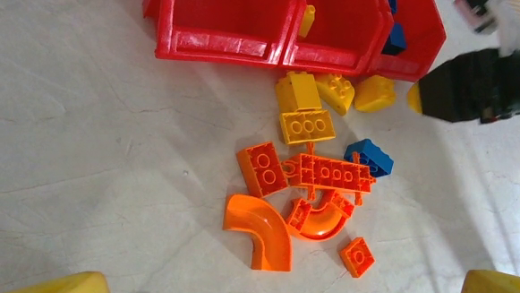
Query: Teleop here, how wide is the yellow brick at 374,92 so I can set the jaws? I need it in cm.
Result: 4.5
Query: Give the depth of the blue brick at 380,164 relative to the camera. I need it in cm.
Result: 40.1
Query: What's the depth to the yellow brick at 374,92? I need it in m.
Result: 0.421
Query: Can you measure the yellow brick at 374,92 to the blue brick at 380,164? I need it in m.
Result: 0.088
